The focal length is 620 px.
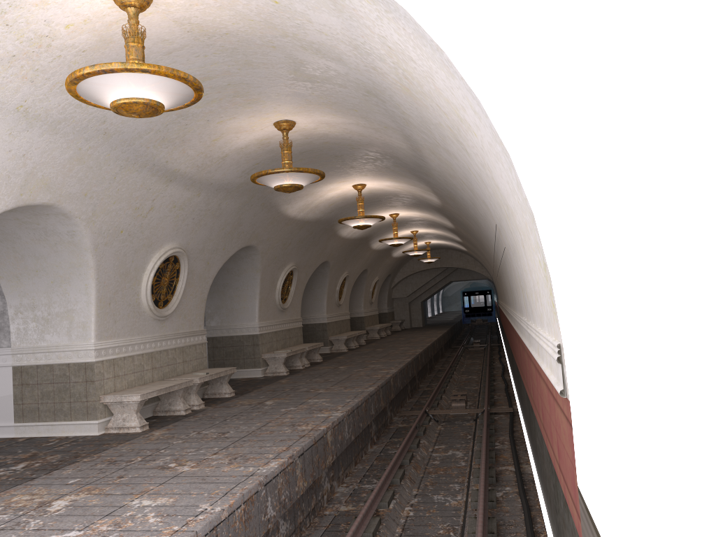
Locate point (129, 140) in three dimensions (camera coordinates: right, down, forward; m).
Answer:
(-2.66, -1.50, 7.23)

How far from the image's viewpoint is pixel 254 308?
1423 centimetres

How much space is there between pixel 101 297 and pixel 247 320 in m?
5.93

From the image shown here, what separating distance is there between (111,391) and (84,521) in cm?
418

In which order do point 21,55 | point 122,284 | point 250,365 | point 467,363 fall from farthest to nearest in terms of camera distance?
point 467,363 → point 250,365 → point 122,284 → point 21,55

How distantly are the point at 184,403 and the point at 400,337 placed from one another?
16862 mm

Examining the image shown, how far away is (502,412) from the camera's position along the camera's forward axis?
13.2 meters

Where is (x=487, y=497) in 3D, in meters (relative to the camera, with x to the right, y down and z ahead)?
(1.54, 2.74, 7.42)

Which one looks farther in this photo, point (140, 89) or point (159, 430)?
point (159, 430)

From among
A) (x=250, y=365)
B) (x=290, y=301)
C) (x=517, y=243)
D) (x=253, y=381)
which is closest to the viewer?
(x=517, y=243)

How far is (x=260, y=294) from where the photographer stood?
14258mm

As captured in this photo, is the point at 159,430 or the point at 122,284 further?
the point at 122,284

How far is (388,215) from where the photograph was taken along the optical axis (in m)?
17.9

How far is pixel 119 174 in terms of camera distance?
7.64m

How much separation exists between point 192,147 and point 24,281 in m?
2.95

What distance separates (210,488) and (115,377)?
4032mm

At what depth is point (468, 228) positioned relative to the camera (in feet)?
46.9

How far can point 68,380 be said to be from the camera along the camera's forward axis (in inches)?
330

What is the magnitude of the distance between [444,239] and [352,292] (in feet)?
14.4

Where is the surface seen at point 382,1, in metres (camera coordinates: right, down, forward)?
(0.13, -1.46, 3.39)

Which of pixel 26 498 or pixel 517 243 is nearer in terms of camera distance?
pixel 517 243

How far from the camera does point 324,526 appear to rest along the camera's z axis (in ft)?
23.3

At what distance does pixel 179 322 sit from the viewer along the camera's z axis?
34.9ft
